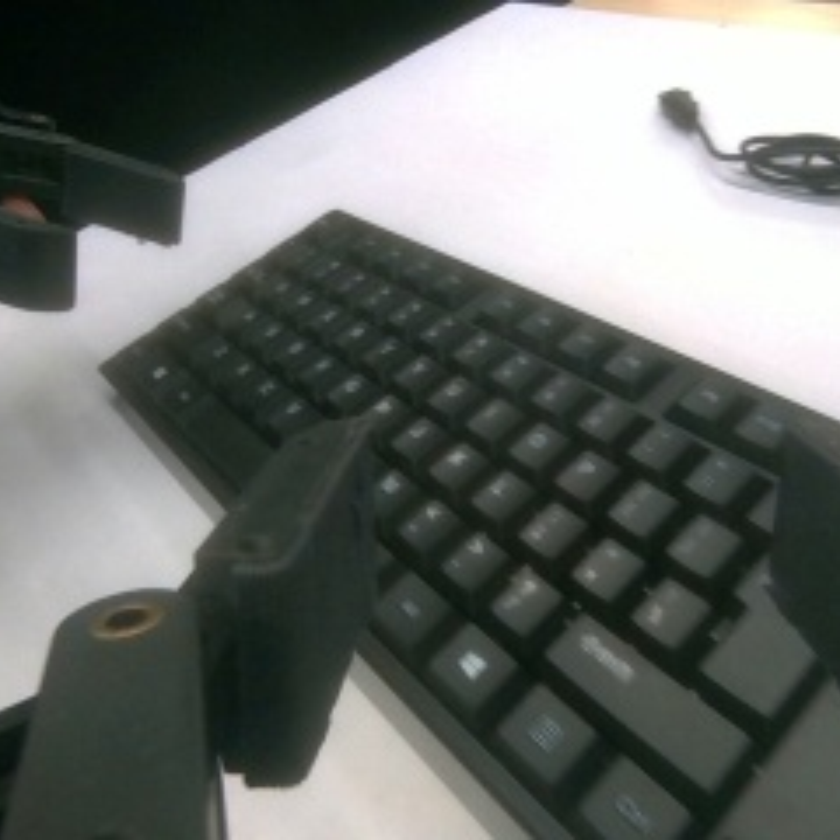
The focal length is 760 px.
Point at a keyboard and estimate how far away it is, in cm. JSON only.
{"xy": [582, 642], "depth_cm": 17.2}
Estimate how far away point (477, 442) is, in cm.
22.7
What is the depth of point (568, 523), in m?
0.196
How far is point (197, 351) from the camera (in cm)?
29.6
